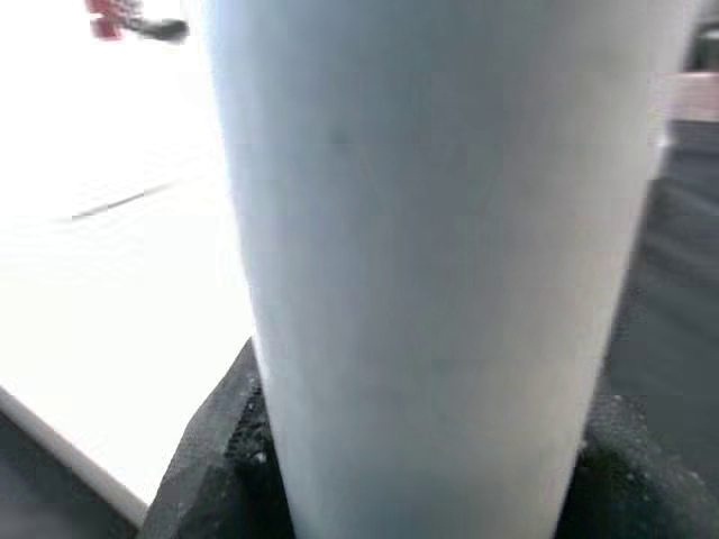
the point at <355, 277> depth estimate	5.1 centimetres.
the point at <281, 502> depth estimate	6.2 centimetres.
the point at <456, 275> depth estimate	4.9 centimetres.
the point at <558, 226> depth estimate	4.7 centimetres.
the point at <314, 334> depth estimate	5.5 centimetres.
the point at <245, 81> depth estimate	4.7 centimetres.
